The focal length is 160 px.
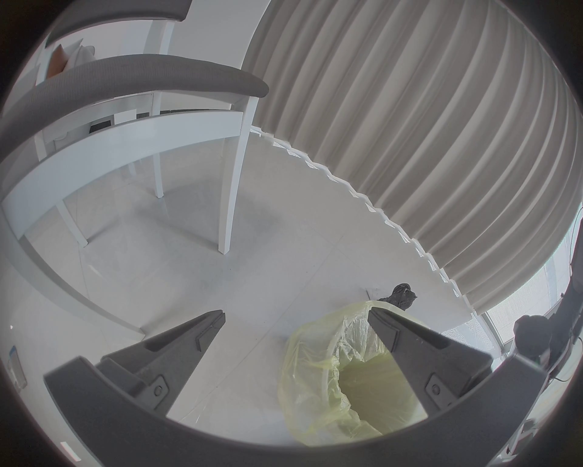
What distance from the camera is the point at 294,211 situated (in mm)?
755

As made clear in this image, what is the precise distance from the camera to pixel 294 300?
0.462m

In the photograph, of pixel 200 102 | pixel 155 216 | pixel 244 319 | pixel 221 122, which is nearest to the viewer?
pixel 221 122

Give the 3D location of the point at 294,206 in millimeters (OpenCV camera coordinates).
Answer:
(6, -131, 781)

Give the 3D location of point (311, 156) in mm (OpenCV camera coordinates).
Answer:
(163, -672, 1289)

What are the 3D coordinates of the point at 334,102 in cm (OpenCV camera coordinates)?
(32.4, -102.0, 98.9)

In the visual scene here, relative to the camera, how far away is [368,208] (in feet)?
3.754

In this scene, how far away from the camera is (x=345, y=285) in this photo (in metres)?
0.573

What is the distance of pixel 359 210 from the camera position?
105.3cm

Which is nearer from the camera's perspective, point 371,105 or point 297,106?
point 371,105

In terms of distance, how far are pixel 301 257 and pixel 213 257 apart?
0.310 meters

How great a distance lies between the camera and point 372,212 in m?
1.124

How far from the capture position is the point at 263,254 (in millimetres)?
532

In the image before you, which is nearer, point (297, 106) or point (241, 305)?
point (241, 305)

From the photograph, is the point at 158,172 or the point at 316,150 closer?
the point at 158,172

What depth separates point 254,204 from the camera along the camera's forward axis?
2.238ft

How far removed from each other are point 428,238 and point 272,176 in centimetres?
125.0

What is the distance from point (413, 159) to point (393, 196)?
316 millimetres

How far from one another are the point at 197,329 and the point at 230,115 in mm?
246

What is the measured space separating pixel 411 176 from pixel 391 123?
40.7 cm

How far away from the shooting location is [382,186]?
1081 mm

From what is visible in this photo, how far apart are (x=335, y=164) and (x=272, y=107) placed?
2.734 feet

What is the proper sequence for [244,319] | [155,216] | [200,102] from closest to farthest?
1. [244,319]
2. [155,216]
3. [200,102]
